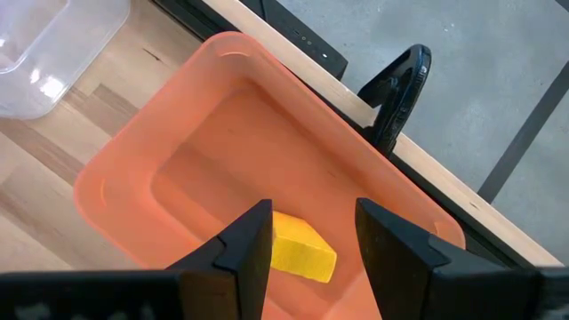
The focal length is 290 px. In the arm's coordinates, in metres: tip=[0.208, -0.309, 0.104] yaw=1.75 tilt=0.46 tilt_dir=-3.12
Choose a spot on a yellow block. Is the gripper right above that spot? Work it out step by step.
Yellow block: at (300, 249)
Going straight down, the gripper lands at: (292, 199)
Gap right in the image ≈ -0.003 m
Gap up in the image ≈ -0.019 m
Image right, in the arm's axes = (cos(yaw), sin(yaw)) = (cos(1.75), sin(1.75)) = (-0.178, 0.984)
Image up, in the arm's axes = (-sin(yaw), cos(yaw)) = (-0.984, -0.178)
Move = gap right × image right + gap up × image up = -0.003 × (-0.178, 0.984) + (-0.019) × (-0.984, -0.178) = (0.019, 0.000) m
Goal = tip + move = (0.208, -0.309) + (0.019, 0.000) = (0.227, -0.309) m
Distance to move = √(0.019² + 0.000²) = 0.019 m
Lined up (within 0.02 m)? 0.019 < 0.02, so yes
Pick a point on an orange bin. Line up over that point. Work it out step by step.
Orange bin: at (213, 169)
Going straight down, the gripper lands at: (292, 199)
Gap right in the image ≈ -0.060 m
Gap up in the image ≈ 0.023 m
Image right, in the arm's axes = (cos(yaw), sin(yaw)) = (cos(1.75), sin(1.75)) = (-0.178, 0.984)
Image up, in the arm's axes = (-sin(yaw), cos(yaw)) = (-0.984, -0.178)
Move = gap right × image right + gap up × image up = -0.060 × (-0.178, 0.984) + 0.023 × (-0.984, -0.178) = (-0.012, -0.063) m
Goal = tip + move = (0.208, -0.309) + (-0.012, -0.063) = (0.196, -0.372) m
Distance to move = √((-0.012)² + (-0.063)²) = 0.064 m
Lined up to begin with (within 0.02 m)? 0.064 ≥ 0.02, so no
